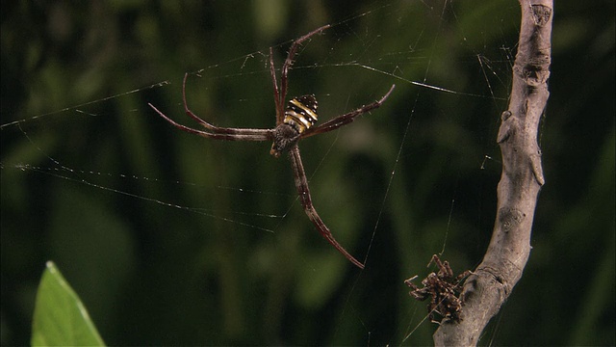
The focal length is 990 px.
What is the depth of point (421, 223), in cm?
23.9
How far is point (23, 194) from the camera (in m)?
0.236
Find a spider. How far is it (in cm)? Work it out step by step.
Pixel: (285, 131)
Opposite edges: (187, 73), (362, 268)
Span in the image = √((362 − 187)² + (268 − 73)²) = 262 px
Actual span ≈ 5.2 cm
Distance from the camera = focal length × actual span ÷ span in the image = 990 × 5.2 ÷ 262 = 19.6 cm
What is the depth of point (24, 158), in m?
0.225
